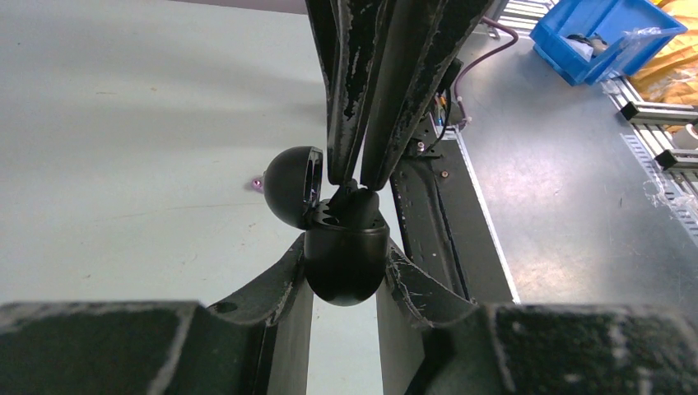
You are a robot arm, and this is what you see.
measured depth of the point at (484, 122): 59.8cm.
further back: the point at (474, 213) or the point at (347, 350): The point at (474, 213).
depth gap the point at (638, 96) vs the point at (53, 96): 26.1cm.
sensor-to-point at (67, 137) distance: 44.0cm.
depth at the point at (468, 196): 50.0cm.
